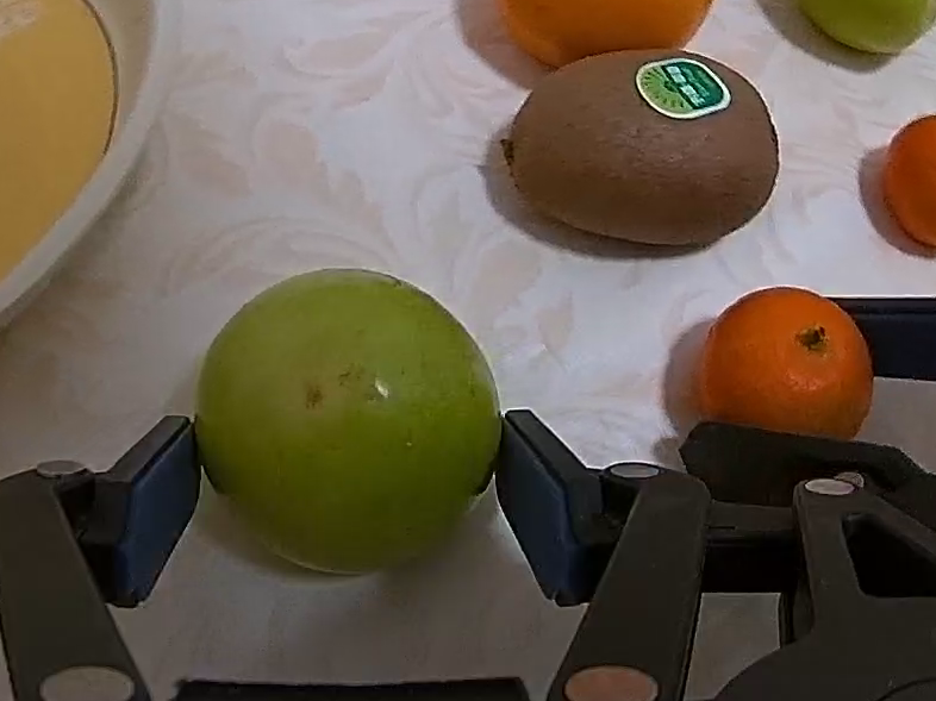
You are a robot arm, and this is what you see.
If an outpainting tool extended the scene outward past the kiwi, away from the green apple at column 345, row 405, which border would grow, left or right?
Right
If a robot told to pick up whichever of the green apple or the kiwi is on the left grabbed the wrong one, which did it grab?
The kiwi
